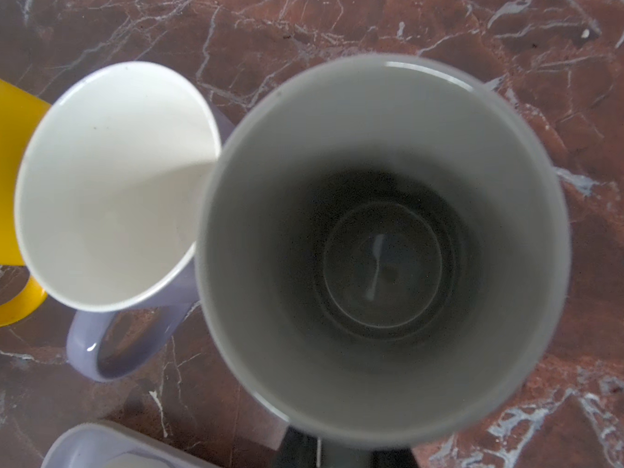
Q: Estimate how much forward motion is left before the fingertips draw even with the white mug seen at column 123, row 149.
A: 8.4 cm ahead.
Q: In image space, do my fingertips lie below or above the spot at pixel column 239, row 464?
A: In the 2D image, the fingertips are above the spot at pixel column 239, row 464.
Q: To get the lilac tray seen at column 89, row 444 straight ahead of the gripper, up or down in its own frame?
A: Shift down.
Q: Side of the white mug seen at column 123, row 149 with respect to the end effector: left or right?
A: I'm going with left.
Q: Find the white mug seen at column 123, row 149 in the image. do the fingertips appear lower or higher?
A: The fingertips are lower in the image.
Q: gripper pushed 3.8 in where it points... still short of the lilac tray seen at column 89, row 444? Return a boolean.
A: false
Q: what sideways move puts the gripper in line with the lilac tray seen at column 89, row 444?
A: 15.0 cm left, roughly.
